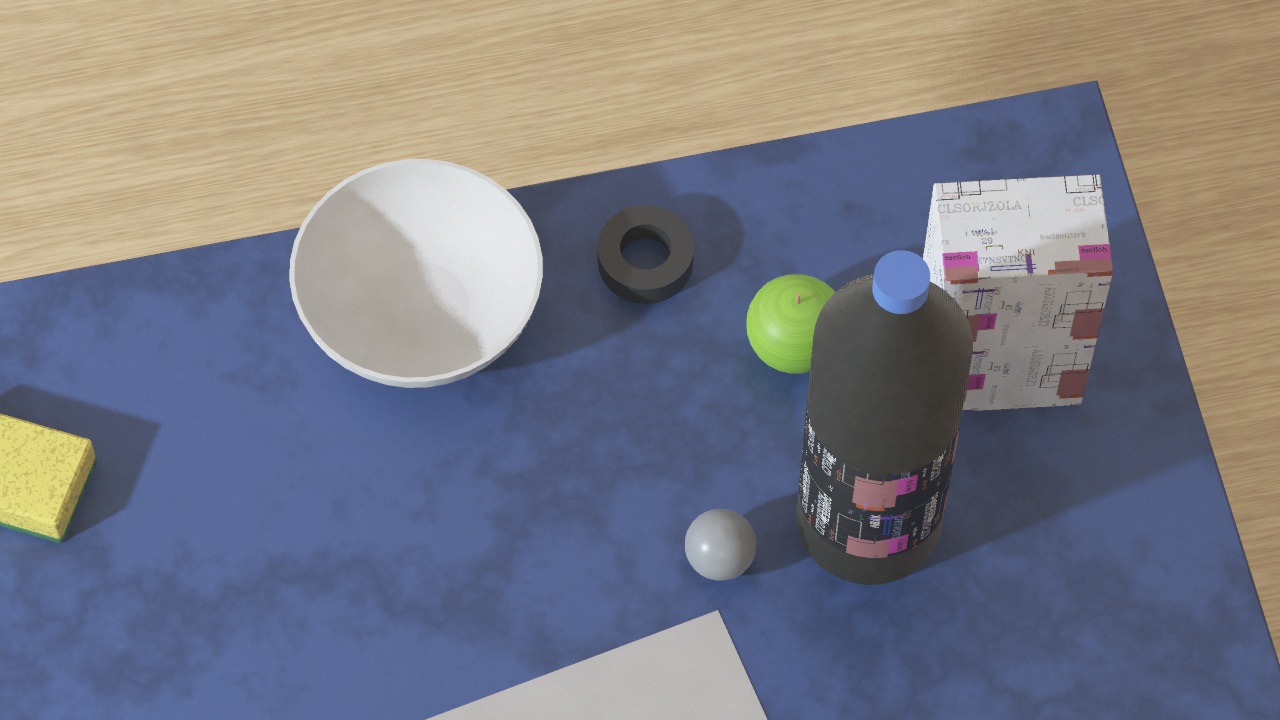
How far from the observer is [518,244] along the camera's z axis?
92.61 inches

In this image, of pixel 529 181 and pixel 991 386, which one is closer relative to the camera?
pixel 991 386

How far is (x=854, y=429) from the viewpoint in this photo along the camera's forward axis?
2106mm

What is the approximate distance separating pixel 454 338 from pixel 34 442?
26.4 cm

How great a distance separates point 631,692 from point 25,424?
15.76 inches

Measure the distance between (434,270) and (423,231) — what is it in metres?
0.026

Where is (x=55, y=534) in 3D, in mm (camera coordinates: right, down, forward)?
(-350, 104, 2283)

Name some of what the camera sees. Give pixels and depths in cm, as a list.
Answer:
- bottle [882, 422]: 208.8 cm

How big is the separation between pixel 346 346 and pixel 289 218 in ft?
2.753

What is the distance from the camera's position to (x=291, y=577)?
228.6cm

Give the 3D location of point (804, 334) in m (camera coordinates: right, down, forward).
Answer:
(0.099, -0.015, 2.303)

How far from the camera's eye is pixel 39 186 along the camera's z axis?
317.5 centimetres

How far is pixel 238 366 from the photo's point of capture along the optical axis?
2.350 meters

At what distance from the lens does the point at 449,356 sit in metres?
2.347

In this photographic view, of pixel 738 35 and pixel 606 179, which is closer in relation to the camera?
pixel 606 179

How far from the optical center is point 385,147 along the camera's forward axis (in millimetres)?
3193

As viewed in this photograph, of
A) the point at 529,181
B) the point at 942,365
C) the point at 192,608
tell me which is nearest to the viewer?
the point at 942,365

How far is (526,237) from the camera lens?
7.684 ft
